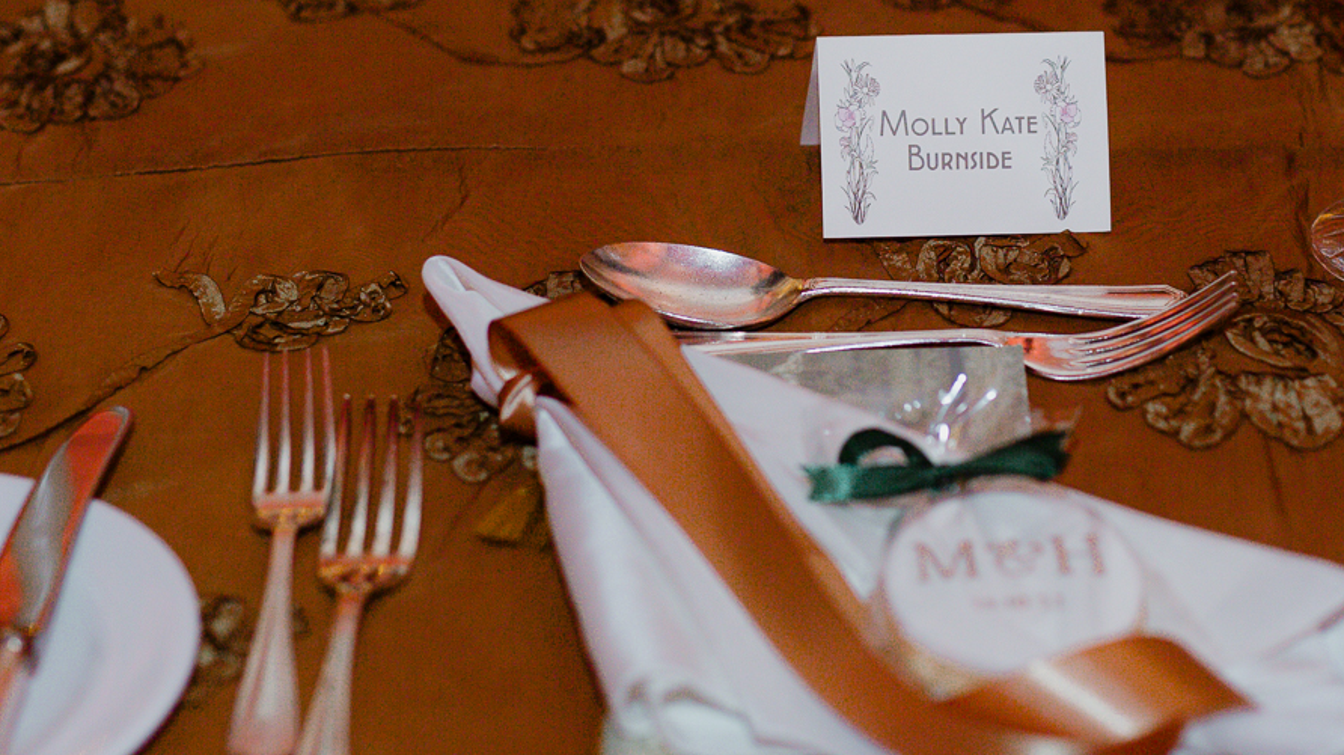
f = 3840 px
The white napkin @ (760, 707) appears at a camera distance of 93.1 cm.
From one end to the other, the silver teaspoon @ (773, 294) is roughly 17.0 cm.
